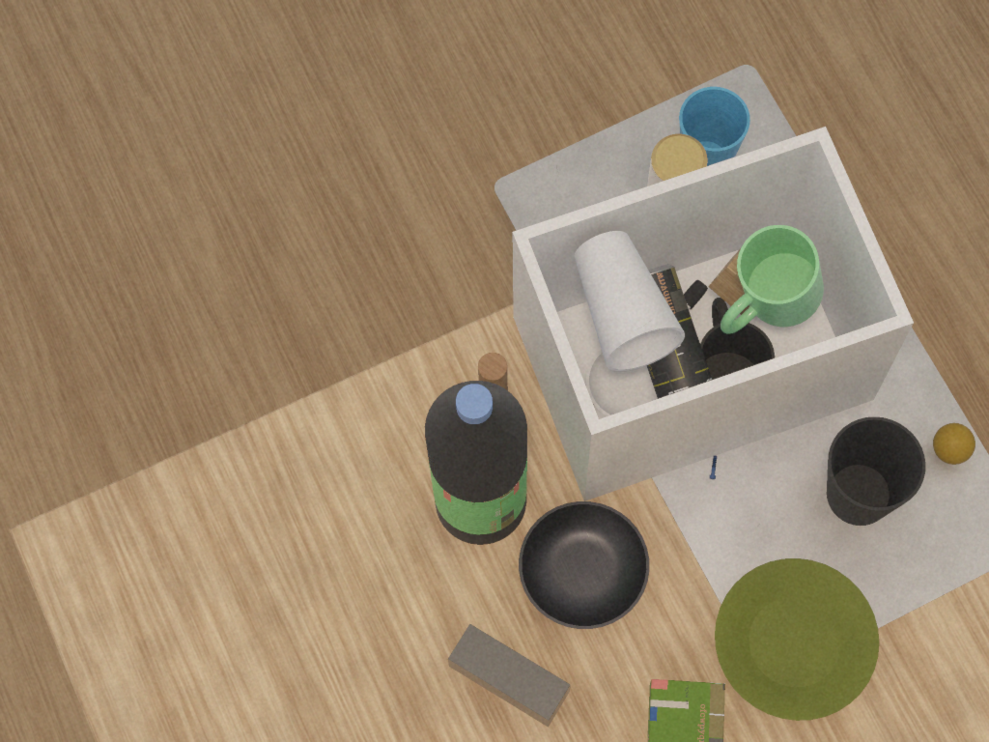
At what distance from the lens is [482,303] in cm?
300.3

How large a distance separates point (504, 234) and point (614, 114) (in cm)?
24.8

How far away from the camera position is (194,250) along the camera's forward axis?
3.034m

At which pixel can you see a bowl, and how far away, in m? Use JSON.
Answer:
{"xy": [583, 565], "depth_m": 2.002}

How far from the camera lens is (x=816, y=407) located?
2000mm

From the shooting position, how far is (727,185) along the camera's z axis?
1.926m

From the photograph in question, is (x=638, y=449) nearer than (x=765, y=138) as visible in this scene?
Yes

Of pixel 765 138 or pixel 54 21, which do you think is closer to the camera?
pixel 765 138

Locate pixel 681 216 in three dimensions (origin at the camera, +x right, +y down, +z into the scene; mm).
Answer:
(173, -143, 1958)

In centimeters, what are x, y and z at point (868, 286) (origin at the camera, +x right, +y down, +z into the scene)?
(33.7, -7.6, 190.2)

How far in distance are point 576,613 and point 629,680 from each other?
0.259ft

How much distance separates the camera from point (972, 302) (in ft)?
9.826

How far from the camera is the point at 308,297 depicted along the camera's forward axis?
301.0 cm

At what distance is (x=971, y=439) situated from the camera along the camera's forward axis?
6.571ft

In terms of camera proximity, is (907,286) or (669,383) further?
(907,286)

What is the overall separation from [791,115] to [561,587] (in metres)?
1.293

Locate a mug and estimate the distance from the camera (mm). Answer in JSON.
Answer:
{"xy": [777, 277], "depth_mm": 1964}

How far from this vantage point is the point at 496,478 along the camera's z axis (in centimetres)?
180.7

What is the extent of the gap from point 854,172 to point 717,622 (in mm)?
1254
